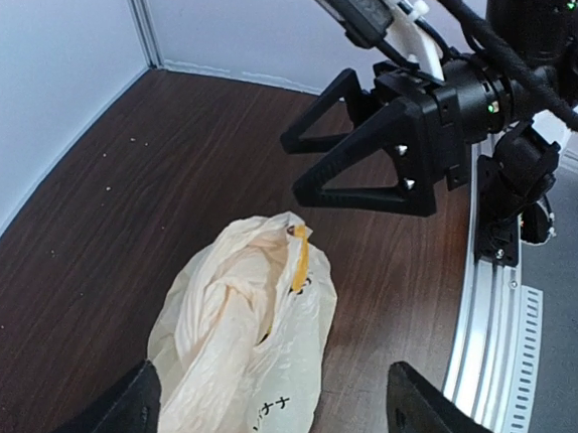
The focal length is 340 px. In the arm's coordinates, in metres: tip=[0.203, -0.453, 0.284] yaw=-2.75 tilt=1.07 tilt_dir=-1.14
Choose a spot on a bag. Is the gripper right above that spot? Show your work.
Bag: pixel (237, 341)
Going straight down, the gripper lands at: (287, 407)
Error right in the image ≈ -0.025 m
Error up in the image ≈ 0.033 m
Image right, in the arm's axes = (cos(yaw), sin(yaw)) = (cos(-2.75), sin(-2.75)) = (-0.924, -0.382)
Image up, in the arm's axes = (-sin(yaw), cos(yaw)) = (0.382, -0.924)
Move = error right · image right + error up · image up = -0.025 · (-0.924, -0.382) + 0.033 · (0.382, -0.924) = (0.036, -0.021) m
Target = tip + move = (0.203, -0.453) + (0.036, -0.021) = (0.239, -0.474) m
Distance to move = √(0.036² + (-0.021)²) = 0.042 m
Lined up (within 0.02 m)? 0.042 ≥ 0.02, so no
